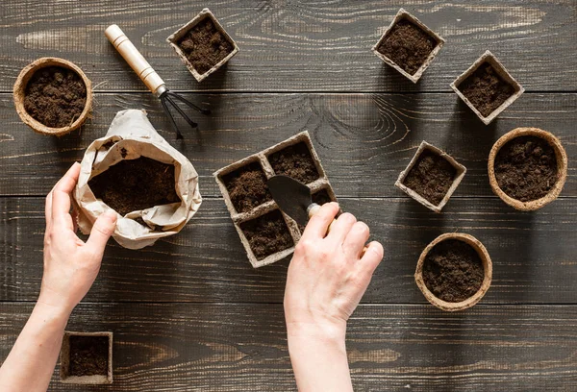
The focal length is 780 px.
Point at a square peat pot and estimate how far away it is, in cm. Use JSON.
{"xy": [259, 202], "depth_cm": 81.5}
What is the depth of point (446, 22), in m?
0.85
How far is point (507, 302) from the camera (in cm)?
85.9
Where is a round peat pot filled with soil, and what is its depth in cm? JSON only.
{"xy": [527, 168], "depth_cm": 81.6}
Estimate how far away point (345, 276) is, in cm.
71.0
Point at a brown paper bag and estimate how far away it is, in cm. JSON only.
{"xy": [134, 147], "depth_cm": 77.8}
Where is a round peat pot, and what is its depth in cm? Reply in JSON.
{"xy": [560, 168], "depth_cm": 80.8}
